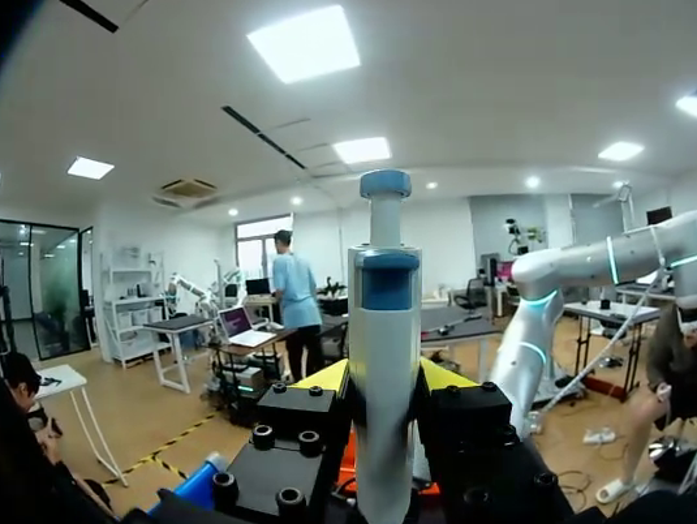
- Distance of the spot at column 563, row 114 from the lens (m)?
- The depth is 1.83 metres.
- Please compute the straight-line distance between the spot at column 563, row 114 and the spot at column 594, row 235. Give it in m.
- I'd say 4.16 metres.
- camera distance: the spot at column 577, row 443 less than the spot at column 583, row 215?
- yep
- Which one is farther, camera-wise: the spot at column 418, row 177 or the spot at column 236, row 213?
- The spot at column 236, row 213 is more distant.
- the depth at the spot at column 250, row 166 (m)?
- I'd say 3.24 metres.
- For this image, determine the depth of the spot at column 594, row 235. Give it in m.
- It's about 4.25 metres away.
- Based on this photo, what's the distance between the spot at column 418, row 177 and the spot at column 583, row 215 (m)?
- Best guess: 4.04 metres.
